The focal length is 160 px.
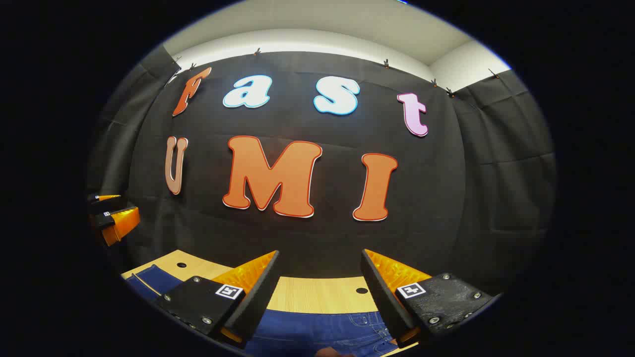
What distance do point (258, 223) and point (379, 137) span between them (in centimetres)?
59.5

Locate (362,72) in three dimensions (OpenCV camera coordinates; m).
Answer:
(0.217, -0.610, 0.576)

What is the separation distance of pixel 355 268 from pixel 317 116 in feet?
2.459

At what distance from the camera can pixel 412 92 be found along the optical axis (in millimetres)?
619

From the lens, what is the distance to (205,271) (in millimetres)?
465

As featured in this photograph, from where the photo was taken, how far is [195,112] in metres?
0.472

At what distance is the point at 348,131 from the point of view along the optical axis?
56.0 centimetres

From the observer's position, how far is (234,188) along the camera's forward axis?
19.74 inches

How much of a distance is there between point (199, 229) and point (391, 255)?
873 mm

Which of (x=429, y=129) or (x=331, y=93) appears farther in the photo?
(x=429, y=129)

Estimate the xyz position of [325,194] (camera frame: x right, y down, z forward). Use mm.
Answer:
(25, 46, 551)

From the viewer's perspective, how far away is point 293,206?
1.752 ft

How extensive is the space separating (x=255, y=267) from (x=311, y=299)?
55.3 centimetres

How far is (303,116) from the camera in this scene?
536 millimetres

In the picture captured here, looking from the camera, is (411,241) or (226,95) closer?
(226,95)

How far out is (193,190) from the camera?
485mm
